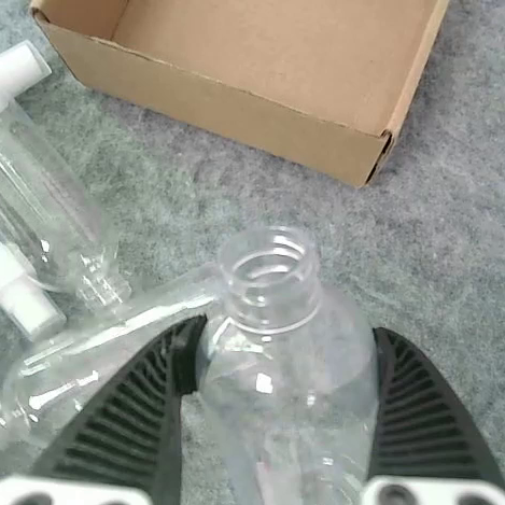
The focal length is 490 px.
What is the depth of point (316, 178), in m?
0.236
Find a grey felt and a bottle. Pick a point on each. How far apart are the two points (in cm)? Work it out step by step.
Grey felt: at (478, 248), depth ≈ 22.7 cm
Bottle: at (286, 365), depth ≈ 11.4 cm
Offset in the image plane ≈ 9.8 cm
Depth offset = 22.7 - 11.4 = 11.3 cm
Total distance = √(offset in the image plane² + depth offset²) = √(9.8² + 11.3²) = 15.0 cm
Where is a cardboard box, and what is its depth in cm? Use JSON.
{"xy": [308, 81], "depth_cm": 24.5}
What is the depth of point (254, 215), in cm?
23.3
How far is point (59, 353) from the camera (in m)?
0.214
